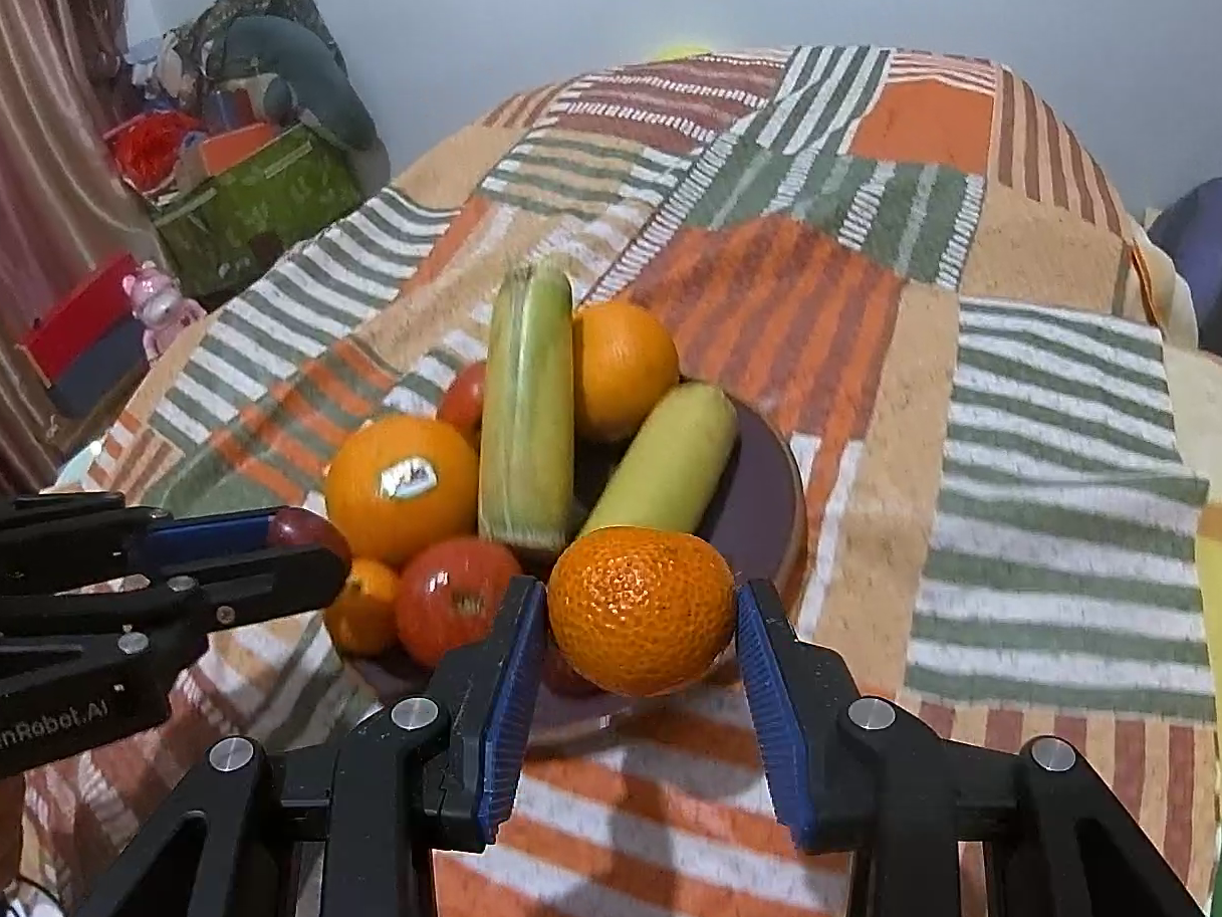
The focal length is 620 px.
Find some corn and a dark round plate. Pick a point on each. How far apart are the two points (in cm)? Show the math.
Corn: pixel (528, 418), depth ≈ 22.0 cm
Dark round plate: pixel (751, 522), depth ≈ 21.7 cm
Offset in the image plane ≈ 8.7 cm
Depth offset = 22.0 - 21.7 = 0.3 cm
Distance = √(offset in the image plane² + depth offset²) = √(8.7² + 0.3²) = 8.7 cm
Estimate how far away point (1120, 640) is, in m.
0.164
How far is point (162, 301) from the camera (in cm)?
77.4
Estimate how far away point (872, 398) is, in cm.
25.9
